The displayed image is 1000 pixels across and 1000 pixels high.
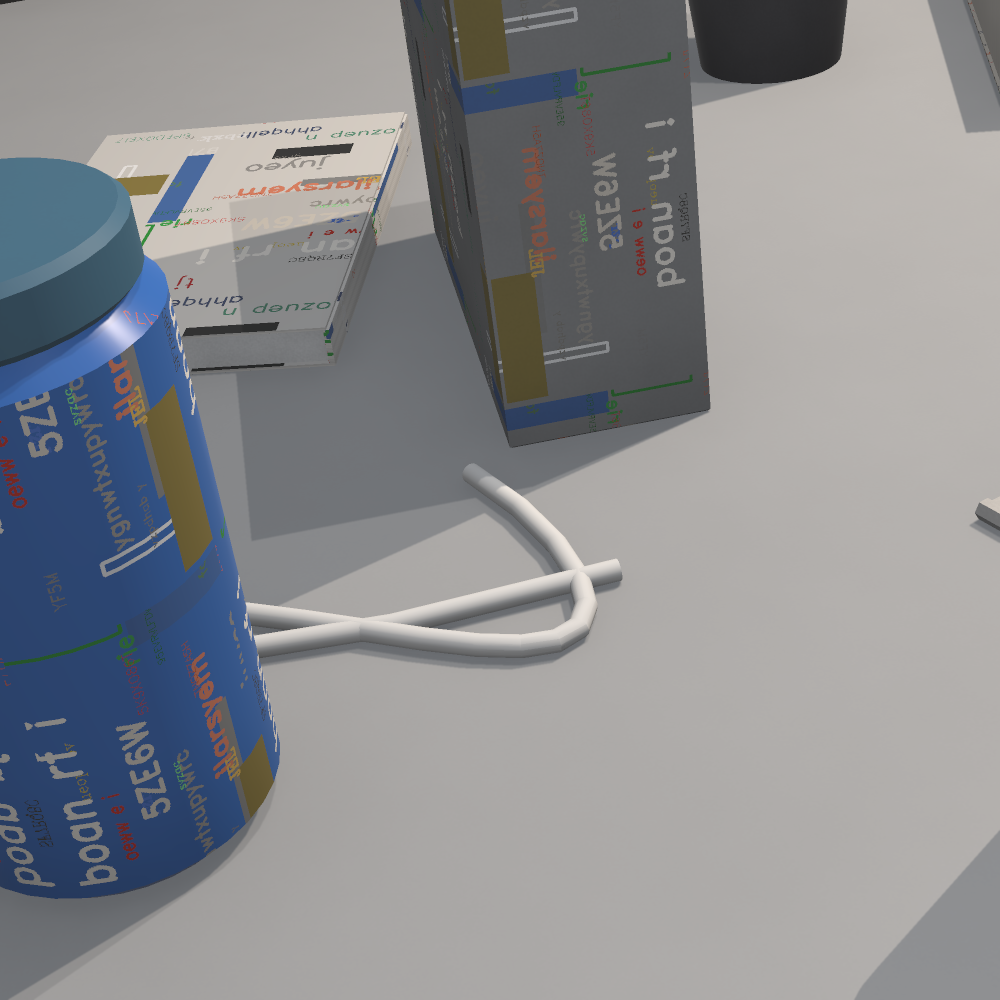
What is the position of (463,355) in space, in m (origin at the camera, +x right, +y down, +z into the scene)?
(-0.012, -0.046, 0.561)

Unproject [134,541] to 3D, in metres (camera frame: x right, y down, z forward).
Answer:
(-0.069, 0.008, 0.334)

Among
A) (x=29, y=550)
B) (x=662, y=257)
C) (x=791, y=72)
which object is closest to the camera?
(x=29, y=550)

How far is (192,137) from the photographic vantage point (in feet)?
2.344

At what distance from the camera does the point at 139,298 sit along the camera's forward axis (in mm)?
330

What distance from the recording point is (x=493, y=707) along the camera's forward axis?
414 millimetres

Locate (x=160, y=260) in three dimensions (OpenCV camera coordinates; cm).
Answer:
(-11.9, -8.4, 61.6)

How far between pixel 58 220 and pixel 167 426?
0.141ft

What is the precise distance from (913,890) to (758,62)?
0.451 m

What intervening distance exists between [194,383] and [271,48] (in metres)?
0.328

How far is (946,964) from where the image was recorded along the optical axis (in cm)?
33.5

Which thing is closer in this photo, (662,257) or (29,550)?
(29,550)

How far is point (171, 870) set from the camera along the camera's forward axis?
0.371 m

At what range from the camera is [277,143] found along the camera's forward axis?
27.46 inches

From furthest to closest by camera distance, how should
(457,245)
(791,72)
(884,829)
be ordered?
(791,72), (457,245), (884,829)

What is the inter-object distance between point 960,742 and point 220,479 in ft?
0.759

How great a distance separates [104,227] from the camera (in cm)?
31.8

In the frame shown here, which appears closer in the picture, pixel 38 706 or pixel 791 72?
pixel 38 706

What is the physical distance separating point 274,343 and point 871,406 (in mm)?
190

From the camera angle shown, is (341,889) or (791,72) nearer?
(341,889)

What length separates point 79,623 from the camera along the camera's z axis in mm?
334

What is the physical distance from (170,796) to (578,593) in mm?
122

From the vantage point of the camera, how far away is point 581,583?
44.1 cm
